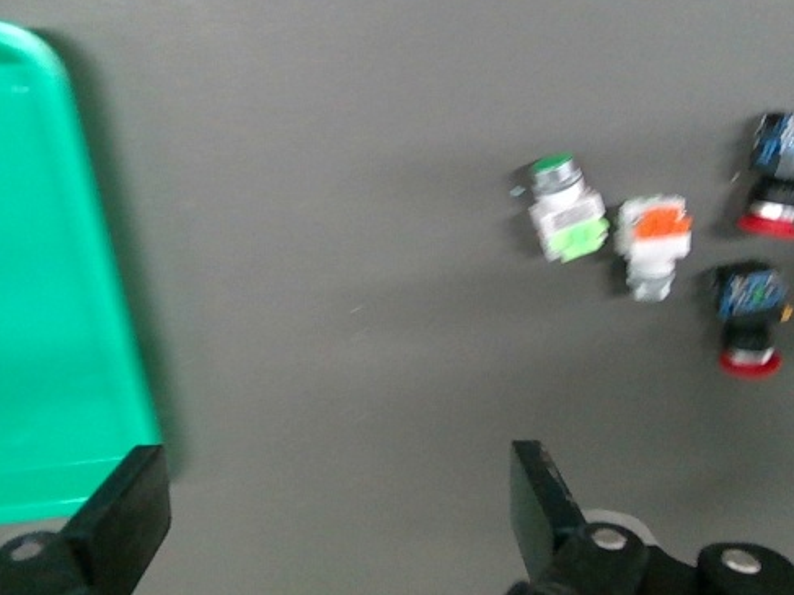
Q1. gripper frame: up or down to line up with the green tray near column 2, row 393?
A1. down

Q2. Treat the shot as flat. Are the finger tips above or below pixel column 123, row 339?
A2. below

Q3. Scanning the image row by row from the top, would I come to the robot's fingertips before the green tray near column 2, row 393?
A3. no

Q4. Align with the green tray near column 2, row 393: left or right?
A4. left

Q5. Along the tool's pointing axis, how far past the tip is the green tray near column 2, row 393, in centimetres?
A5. 28.0

